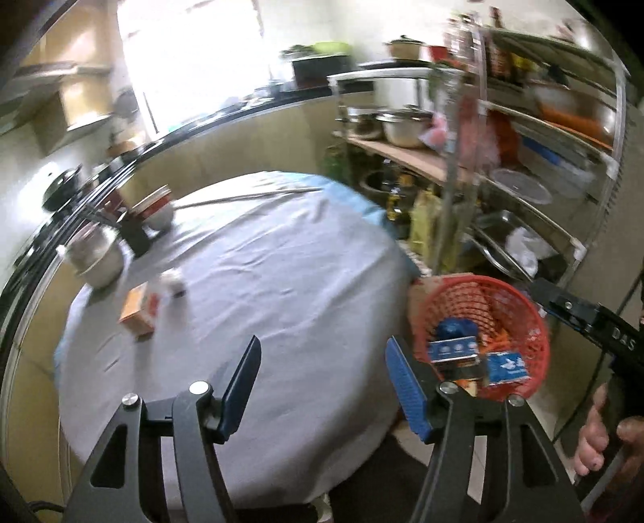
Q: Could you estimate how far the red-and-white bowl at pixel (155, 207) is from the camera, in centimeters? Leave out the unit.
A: 52.5
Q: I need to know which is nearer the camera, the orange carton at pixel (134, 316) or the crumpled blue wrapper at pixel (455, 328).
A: orange carton
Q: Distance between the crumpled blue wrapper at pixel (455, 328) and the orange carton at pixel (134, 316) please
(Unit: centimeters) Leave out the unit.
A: 53.6
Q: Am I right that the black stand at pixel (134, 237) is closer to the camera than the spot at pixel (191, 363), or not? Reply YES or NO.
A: NO
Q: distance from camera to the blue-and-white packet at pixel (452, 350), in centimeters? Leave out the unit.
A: 34.2
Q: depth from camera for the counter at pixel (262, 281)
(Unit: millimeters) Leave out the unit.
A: 383
